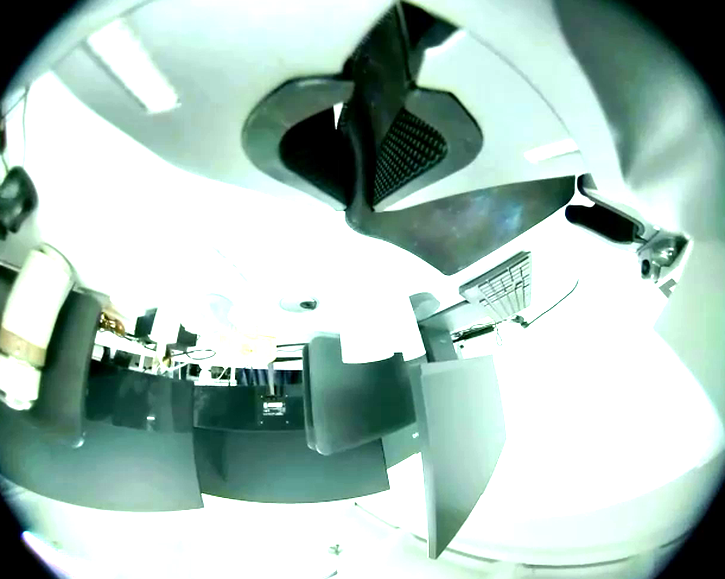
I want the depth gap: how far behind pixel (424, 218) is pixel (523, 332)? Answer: 100.1 centimeters
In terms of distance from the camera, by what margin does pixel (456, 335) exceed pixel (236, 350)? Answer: 33.3 centimeters
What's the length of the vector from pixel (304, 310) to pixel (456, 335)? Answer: 60.2 centimeters
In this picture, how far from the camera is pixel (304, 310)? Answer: 29.2 centimeters
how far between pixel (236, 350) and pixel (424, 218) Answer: 40.1 centimeters
